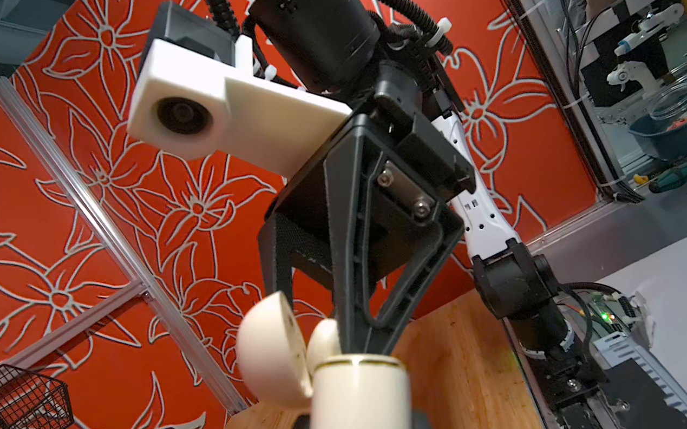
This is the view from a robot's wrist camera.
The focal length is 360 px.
Range to pixel (416, 130)? 15.3 centimeters
Along the camera's depth axis, how much farther is pixel (504, 339) than pixel (195, 144)? 39.2 centimeters
Which is the closer of the two, pixel (435, 28) or pixel (510, 160)? Pixel (435, 28)
distance from pixel (368, 422) to pixel (195, 144)? 12.2 centimeters
What's the spatial distance between pixel (504, 339) and pixel (435, 28)? 45.9 centimeters
Estimate the camera's range to pixel (368, 422). 6.8 centimeters
From this vantage point, how far off is pixel (563, 2)? 63.1 centimeters
